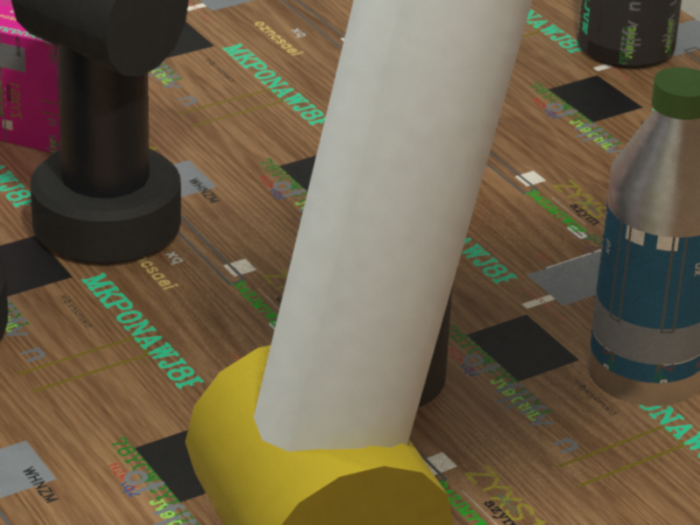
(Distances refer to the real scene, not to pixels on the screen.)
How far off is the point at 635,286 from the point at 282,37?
0.443 meters

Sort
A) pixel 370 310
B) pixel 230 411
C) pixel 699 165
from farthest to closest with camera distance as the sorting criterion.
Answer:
pixel 699 165
pixel 230 411
pixel 370 310

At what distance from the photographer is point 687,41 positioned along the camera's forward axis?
59.40 inches

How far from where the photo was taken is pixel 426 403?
115.9 cm

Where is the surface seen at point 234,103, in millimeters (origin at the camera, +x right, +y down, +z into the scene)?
(-73, -101, 1416)

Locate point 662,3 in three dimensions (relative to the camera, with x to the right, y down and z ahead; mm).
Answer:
(204, -169, 1447)

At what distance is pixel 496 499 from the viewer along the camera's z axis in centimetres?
109.6

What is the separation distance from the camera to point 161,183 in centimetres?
126.5

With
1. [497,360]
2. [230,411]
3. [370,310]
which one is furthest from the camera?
[497,360]

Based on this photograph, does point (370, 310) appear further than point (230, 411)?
No

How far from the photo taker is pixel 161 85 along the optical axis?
1432mm

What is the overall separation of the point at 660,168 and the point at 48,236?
1.190 ft

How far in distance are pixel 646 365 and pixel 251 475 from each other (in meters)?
0.329

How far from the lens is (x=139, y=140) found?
1243 mm

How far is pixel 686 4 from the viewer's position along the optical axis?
3417mm

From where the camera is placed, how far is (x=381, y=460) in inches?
34.18

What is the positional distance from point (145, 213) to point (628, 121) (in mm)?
343

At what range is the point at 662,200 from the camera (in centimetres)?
109.7

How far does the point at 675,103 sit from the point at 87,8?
12.42 inches

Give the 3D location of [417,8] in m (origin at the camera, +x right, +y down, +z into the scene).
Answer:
(0.024, -0.090, 0.785)

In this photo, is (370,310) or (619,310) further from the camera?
(619,310)

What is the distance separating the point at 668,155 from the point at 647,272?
0.209 ft

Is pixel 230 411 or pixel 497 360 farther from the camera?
pixel 497 360
